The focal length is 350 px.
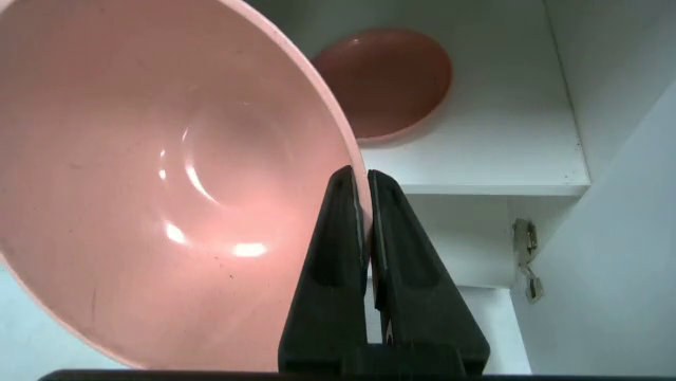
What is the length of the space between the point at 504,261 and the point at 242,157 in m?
0.45

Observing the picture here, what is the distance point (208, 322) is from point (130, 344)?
0.04m

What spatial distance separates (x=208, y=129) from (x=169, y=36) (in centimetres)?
4.7

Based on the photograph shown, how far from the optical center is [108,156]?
166 mm

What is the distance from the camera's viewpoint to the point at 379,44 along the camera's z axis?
40.2cm

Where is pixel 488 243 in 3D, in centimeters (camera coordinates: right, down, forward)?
(23.2, 8.1, 51.9)

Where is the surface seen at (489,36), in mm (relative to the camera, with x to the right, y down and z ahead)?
(170, -172, 376)

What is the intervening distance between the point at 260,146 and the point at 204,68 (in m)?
0.04

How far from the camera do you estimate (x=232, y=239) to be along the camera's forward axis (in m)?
0.18

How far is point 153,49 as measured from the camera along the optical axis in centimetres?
14.5

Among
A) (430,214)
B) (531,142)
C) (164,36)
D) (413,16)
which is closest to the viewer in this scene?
(164,36)

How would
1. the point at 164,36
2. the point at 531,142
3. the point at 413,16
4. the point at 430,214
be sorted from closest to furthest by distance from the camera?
the point at 164,36, the point at 531,142, the point at 413,16, the point at 430,214

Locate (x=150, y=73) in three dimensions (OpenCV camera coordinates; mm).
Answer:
(-86, -54, 155)

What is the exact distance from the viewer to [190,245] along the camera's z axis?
18.4cm

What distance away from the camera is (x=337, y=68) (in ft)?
1.32

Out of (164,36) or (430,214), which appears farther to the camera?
(430,214)

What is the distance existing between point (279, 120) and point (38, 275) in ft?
0.41

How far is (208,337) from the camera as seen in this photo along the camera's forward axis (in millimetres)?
163

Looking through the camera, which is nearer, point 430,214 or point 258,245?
point 258,245

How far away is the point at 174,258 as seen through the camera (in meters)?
0.18

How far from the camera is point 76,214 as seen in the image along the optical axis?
15.9cm

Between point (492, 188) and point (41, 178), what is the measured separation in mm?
293

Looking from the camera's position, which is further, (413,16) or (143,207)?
(413,16)
